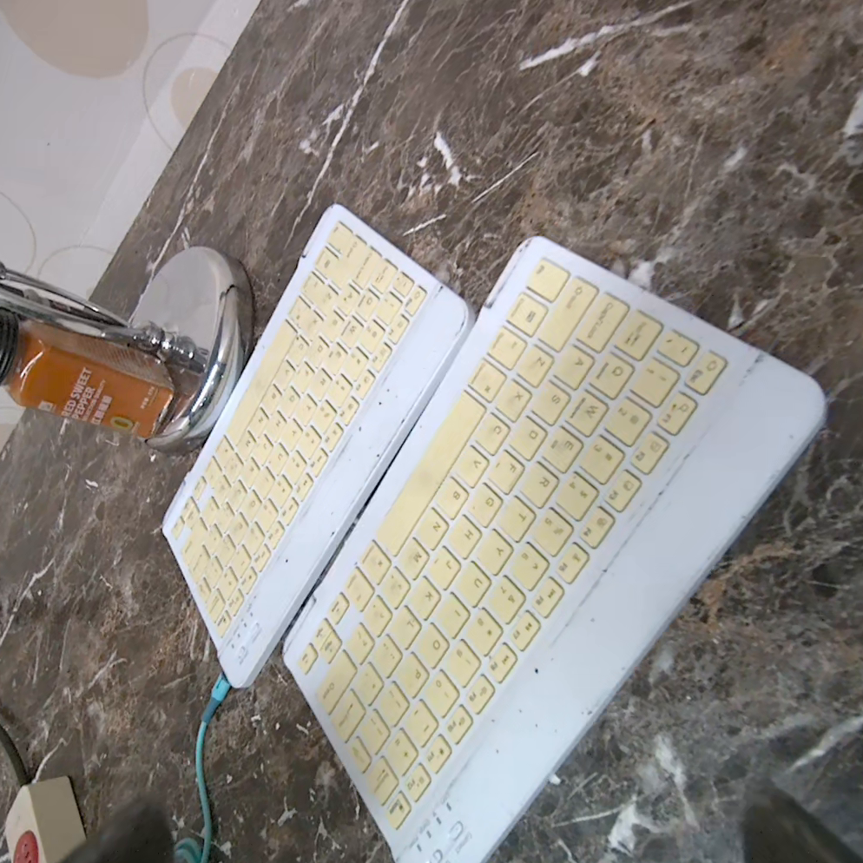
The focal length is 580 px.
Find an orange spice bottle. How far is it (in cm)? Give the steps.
Position in the image: (70, 375)
Edge pixels: (56, 413), (78, 334)
Apparent size = √((78 − 56)² + (413 − 334)²) = 82 px
True size ≈ 4.8 cm
Distance = focal length × true size ÷ apparent size = 580 × 4.8 ÷ 82 = 34.0 cm
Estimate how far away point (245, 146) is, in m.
0.45
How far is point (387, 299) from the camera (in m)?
0.32
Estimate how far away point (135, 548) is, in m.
0.45
